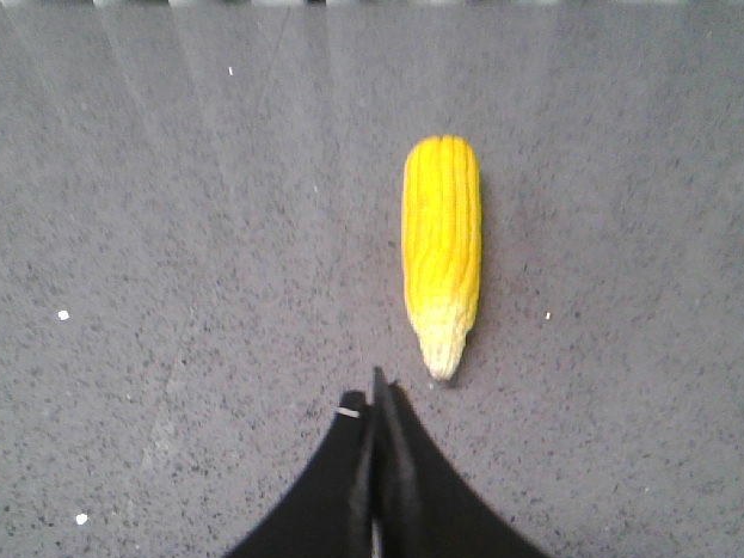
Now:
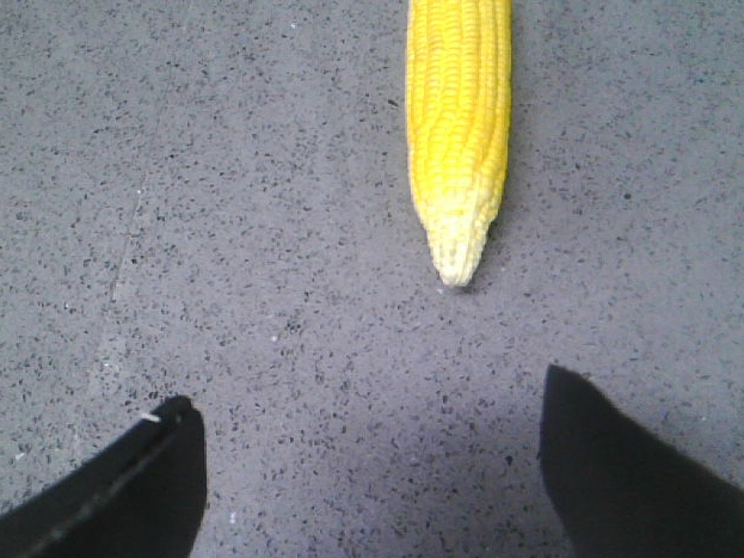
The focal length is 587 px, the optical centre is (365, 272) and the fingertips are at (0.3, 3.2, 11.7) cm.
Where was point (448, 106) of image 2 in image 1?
[433, 245]
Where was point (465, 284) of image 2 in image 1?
[449, 378]
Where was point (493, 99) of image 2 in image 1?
[467, 240]
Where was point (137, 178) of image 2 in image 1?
[190, 299]
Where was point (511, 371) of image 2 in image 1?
[489, 450]
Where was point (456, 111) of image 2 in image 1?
[439, 248]
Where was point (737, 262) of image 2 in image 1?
[667, 365]
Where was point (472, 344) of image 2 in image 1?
[457, 429]
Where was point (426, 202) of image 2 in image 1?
[418, 314]
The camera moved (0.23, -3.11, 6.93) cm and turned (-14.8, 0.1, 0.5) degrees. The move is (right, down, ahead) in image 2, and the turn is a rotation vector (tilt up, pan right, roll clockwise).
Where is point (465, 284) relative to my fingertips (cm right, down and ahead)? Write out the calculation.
Same point in image 1: (449, 378)
Lens distortion: small
Corrected for the turn = (449, 378) rotated by (14.8, -0.1, -0.5) degrees = (447, 224)
Shift in y = 224 - 284 = -60 px
Pixels from centre = 224 - 272 = -48 px
Depth = (focal length * move down - pixels from centre * move ahead) / shift = (587 * (-3.11) - (-48) * 6.93) / (-60) = (-1825.57 - (-332.64)) / (-60) = -1492.93 / (-60) = 24.9 cm
Right of the camera = (x - centre x) * depth / focal length = (465 - 365) * 24.9 / 587 = 4.2 cm
Down from the camera = (y - centre y) * depth / focal length = (284 - 272) * 24.9 / 587 = 0.5 cm
Offset = (right, down, depth) - fingertips = (4.2, 0.5, 24.9) - (0.3, 3.2, 11.7) = (3.9, -2.7, 13.2) cm
Between the fingers? no
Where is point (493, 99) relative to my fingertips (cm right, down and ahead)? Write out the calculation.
Same point in image 1: (467, 240)
Lens distortion: small
Corrected for the turn = (467, 240) rotated by (14.8, -0.1, -0.5) degrees = (470, 81)
Shift in x = 470 - 493 = -23 px
Pixels from centre = 470 - 365 = 105 px
Depth = (focal length * move right - pixels from centre * move ahead) / shift = (587 * 0.23 - 105 * 6.93) / (-23) = (135.01 - 727.65) / (-23) = -592.64 / (-23) = 25.8 cm
Right of the camera = (x - centre x) * depth / focal length = (493 - 365) * 25.8 / 587 = 5.6 cm
Down from the camera = (y - centre y) * depth / focal length = (99 - 272) * 25.8 / 587 = -7.6 cm
Offset = (right, down, depth) - fingertips = (5.6, -7.6, 25.8) - (0.3, 3.2, 11.7) = (5.3, -10.8, 14.1) cm
Between the fingers? no
